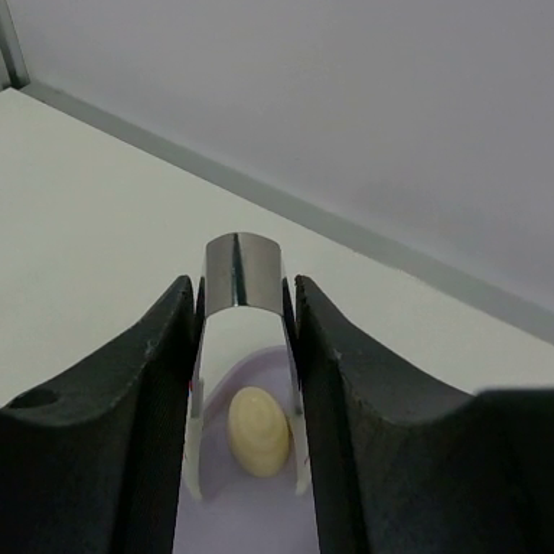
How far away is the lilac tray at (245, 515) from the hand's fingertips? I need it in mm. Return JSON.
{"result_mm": 130}
